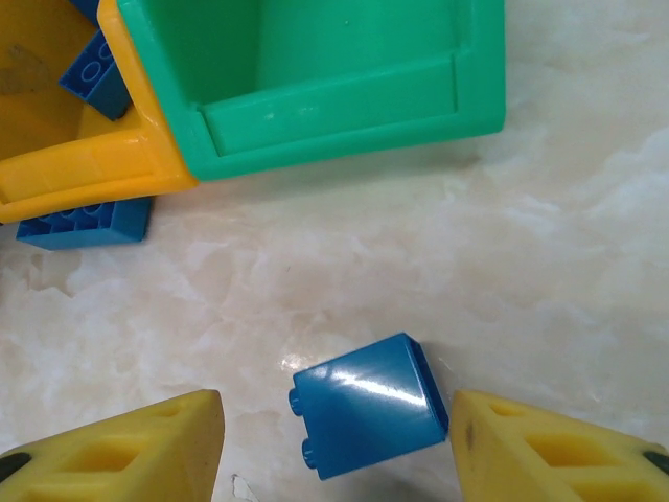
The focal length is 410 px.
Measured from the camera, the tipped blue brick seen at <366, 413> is 123 mm away.
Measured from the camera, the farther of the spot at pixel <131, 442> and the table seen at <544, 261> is the table seen at <544, 261>.
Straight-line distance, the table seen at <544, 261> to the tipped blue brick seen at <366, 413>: 82 mm.
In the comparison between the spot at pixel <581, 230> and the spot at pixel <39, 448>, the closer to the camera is the spot at pixel <39, 448>.
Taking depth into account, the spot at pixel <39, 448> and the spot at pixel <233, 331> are 112 mm apart.
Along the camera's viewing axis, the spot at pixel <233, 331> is 177 mm out.
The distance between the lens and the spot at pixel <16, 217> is 201 mm.
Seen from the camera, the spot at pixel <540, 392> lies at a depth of 133 mm.
